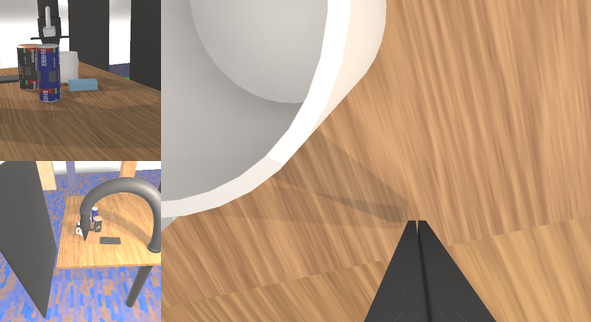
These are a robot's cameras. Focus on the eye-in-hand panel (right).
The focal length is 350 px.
Camera distance of pixel (240, 313) in centimetres? Format: JSON
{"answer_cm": 18.8}
Camera distance of the mug at (212, 99) in centimetres? Format: JSON
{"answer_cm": 11.6}
Camera distance of pixel (398, 6) in centimetres? Format: JSON
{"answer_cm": 12.7}
Camera distance of pixel (192, 288) in centimetres? Format: JSON
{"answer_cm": 18.1}
Camera distance of pixel (213, 56) in centimetres? Format: JSON
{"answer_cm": 13.5}
Camera distance of pixel (513, 83) in centimetres? Format: JSON
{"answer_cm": 13.3}
Need depth of pixel (564, 95) from the camera. (Unit: centimetres) Format: JSON
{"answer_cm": 13.3}
